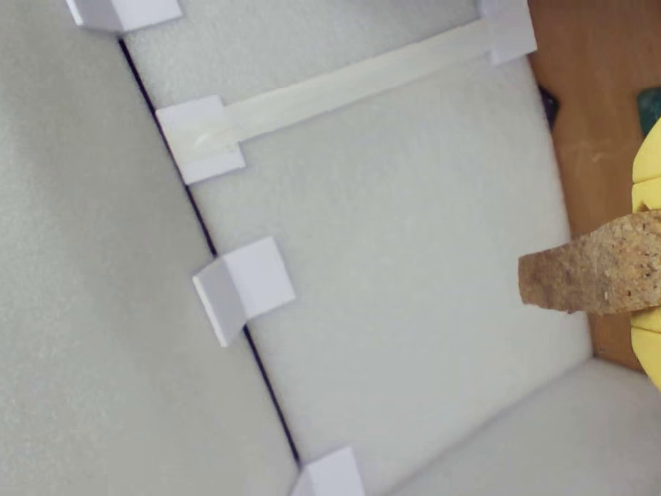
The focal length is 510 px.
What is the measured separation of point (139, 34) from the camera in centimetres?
49.8

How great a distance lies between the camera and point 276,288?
1.857ft

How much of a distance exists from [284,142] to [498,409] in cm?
44.6

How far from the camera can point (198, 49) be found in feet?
1.651

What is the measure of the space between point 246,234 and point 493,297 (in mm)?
320

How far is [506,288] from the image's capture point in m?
0.647

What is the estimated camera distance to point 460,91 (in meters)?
0.595

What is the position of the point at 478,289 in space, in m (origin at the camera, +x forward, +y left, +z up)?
(0.633, -0.185, -0.052)

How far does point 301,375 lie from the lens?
1.918 feet

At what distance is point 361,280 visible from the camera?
58.6 cm

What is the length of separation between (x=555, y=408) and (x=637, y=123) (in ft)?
1.223

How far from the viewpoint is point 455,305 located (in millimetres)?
626

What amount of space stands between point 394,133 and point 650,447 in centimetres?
46.9

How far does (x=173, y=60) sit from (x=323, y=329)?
1.035 feet

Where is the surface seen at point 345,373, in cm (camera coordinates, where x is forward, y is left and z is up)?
(59.8, -1.8, -14.7)

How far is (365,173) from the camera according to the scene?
0.567 metres

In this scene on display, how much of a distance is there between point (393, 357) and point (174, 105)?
1.204 ft

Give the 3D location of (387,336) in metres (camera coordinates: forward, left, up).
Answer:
(0.604, -0.067, -0.105)
